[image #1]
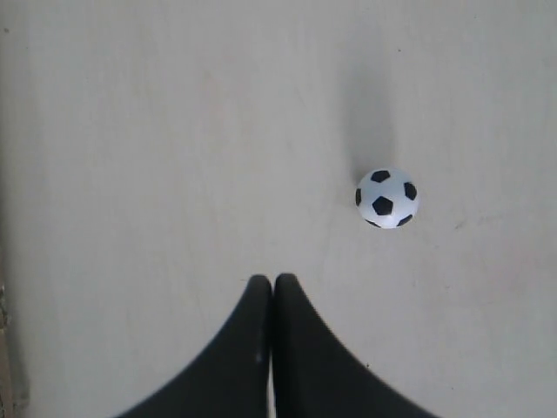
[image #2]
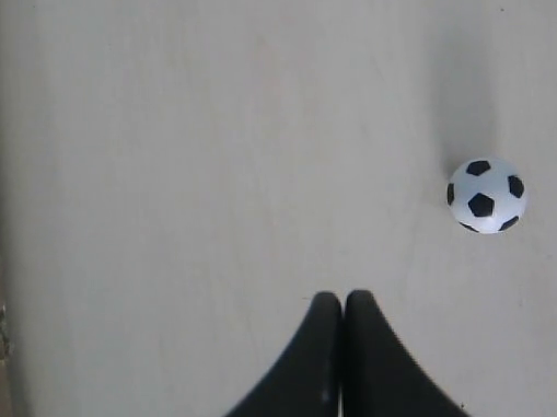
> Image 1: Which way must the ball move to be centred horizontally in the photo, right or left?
Left
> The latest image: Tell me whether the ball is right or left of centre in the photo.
Right
